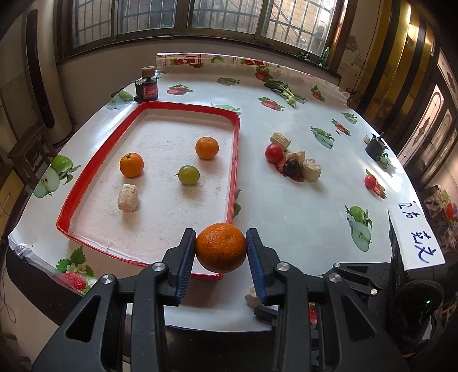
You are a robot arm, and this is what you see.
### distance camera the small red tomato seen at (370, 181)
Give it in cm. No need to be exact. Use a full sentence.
Relative to the camera, the small red tomato seen at (370, 181) sits at a depth of 28 centimeters.

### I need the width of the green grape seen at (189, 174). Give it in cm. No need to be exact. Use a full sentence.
For the green grape seen at (189, 174), the width is 3 centimeters.

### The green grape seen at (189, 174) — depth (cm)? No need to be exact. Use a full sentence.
The green grape seen at (189, 174) appears at a camera distance of 22 centimeters.

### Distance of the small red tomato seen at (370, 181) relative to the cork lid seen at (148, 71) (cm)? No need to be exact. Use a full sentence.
The vector from the cork lid seen at (148, 71) to the small red tomato seen at (370, 181) has a length of 56 centimeters.

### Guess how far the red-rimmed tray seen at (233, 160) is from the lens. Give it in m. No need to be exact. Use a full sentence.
The estimated depth of the red-rimmed tray seen at (233, 160) from the camera is 0.25 meters.

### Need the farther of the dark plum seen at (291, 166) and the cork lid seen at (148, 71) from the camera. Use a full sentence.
As for the dark plum seen at (291, 166) and the cork lid seen at (148, 71), the farther away is the cork lid.

